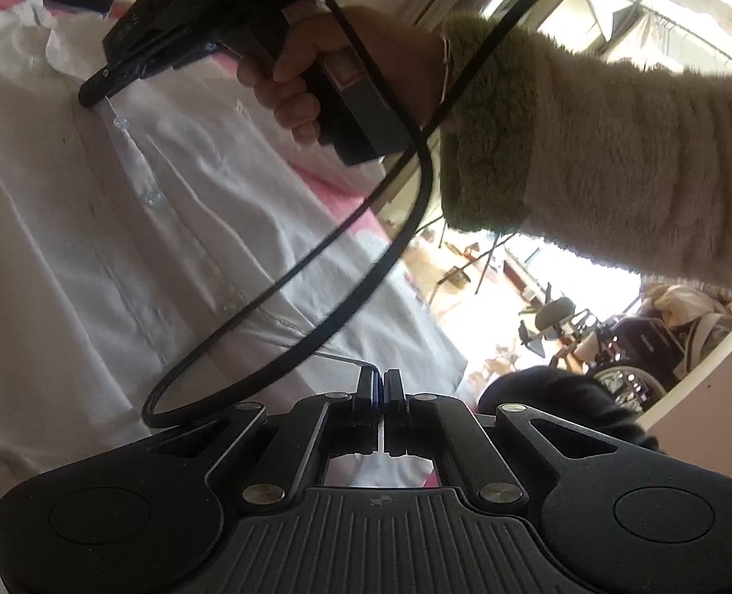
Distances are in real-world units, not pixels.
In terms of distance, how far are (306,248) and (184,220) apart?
0.088 metres

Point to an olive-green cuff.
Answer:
(488,125)

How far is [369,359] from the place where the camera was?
248mm

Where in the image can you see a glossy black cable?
(295, 328)

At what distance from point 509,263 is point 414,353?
9.272 ft

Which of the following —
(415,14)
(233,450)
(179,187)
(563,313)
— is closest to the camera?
(233,450)

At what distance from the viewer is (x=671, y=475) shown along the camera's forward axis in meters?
0.054

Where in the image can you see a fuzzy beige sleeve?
(660, 157)

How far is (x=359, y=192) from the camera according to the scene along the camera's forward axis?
43.9 centimetres

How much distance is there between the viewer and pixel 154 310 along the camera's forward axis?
170 millimetres

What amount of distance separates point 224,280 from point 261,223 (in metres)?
0.063

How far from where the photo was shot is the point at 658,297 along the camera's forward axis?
1213mm

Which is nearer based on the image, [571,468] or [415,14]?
[571,468]

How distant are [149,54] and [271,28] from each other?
0.230ft

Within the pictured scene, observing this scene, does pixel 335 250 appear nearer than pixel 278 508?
No

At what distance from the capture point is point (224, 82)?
1.224 feet

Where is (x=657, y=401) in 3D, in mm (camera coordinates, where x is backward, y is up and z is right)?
(-1087, -366, 990)

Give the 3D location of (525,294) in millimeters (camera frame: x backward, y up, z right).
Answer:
(-2868, 17, 1193)

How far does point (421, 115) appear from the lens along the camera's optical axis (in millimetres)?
195

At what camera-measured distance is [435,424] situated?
0.303ft
